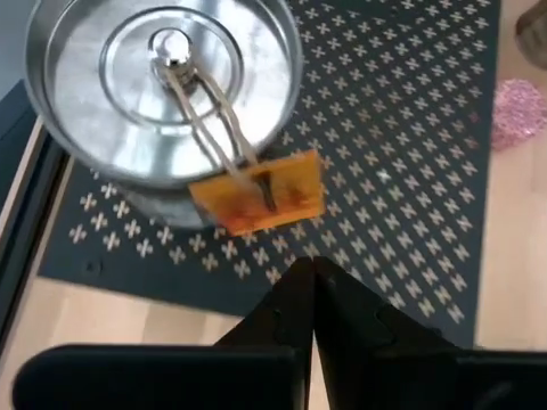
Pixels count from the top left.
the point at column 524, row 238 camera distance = 34.8 cm
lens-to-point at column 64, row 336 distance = 28.7 cm
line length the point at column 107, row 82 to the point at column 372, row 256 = 14.3 cm
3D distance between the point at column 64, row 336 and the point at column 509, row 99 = 43.0 cm
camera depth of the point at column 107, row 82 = 10.4 cm
